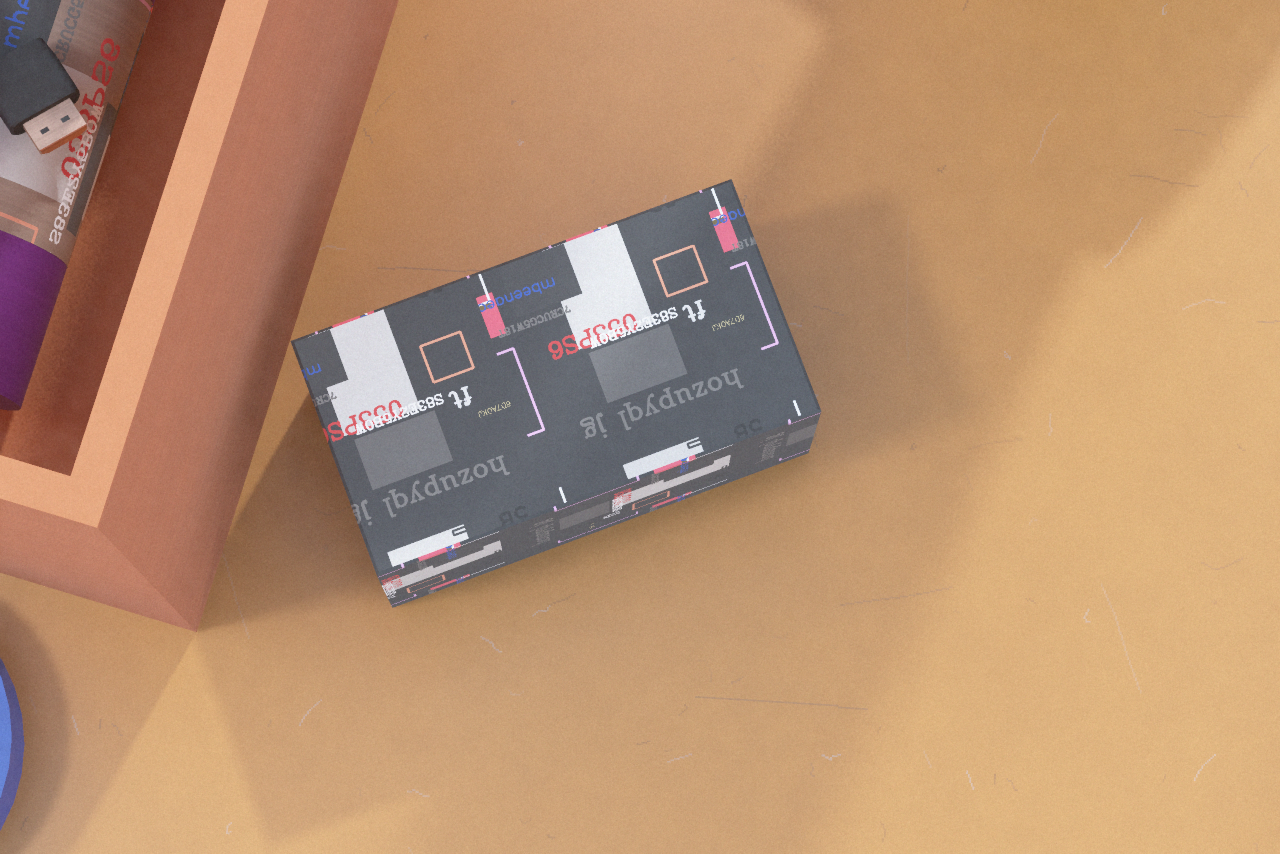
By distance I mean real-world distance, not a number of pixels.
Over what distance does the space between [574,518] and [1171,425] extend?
0.172 m

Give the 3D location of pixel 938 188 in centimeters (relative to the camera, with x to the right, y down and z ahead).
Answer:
(8.2, -6.6, 115.8)

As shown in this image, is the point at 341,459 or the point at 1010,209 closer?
the point at 341,459

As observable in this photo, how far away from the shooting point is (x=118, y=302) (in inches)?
45.23

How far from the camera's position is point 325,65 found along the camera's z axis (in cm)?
106.0

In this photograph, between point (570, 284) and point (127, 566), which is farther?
point (570, 284)

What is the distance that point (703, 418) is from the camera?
107.2 cm

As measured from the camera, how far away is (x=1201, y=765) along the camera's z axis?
3.721ft

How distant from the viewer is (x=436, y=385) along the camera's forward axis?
1.073m

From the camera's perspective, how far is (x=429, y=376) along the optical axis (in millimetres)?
1073

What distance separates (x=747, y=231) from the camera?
107.9 centimetres

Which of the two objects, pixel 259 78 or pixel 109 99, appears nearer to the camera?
pixel 259 78

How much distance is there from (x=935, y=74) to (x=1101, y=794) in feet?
0.669

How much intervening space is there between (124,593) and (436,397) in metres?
0.096

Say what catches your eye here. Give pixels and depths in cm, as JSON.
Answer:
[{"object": "plug", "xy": [39, 97], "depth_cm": 108.7}]

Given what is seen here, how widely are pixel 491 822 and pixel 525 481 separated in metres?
0.112

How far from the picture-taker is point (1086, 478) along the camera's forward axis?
1.146m

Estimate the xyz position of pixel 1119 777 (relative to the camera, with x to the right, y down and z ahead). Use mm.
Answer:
(130, 95, 1133)
